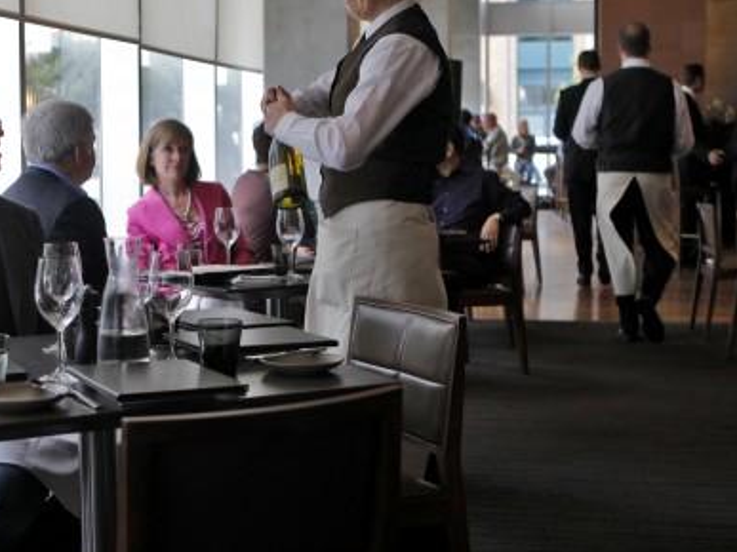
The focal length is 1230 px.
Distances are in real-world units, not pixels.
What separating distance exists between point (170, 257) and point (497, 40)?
999 inches

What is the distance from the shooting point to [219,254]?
4.96m

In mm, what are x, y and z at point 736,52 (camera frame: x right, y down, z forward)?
(4320, -2630, 14298)

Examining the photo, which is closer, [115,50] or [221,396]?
[221,396]

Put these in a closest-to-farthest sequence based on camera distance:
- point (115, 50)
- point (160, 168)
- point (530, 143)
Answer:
point (160, 168) → point (115, 50) → point (530, 143)

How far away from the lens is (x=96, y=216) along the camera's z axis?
3.66 metres

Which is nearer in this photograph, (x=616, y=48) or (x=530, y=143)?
(x=616, y=48)

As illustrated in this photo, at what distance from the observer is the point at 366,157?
9.97ft

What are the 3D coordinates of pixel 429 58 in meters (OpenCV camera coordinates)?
(0.15, -0.54, 3.02)

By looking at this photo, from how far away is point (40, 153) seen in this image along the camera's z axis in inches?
145

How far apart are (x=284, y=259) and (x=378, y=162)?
4.25 feet

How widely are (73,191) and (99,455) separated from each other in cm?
151

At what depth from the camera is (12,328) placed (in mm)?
2957

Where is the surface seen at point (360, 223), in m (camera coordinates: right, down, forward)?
(-0.02, -0.13, 3.12)

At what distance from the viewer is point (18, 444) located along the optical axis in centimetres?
268

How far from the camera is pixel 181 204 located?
4742 mm

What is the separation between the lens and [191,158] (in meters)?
4.71

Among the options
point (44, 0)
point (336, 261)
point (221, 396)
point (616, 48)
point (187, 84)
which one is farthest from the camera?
point (616, 48)

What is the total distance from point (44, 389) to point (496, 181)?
16.3 feet

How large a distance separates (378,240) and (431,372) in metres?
0.67

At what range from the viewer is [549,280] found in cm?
1058

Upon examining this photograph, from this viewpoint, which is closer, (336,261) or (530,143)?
(336,261)

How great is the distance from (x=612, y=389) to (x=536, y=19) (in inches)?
819
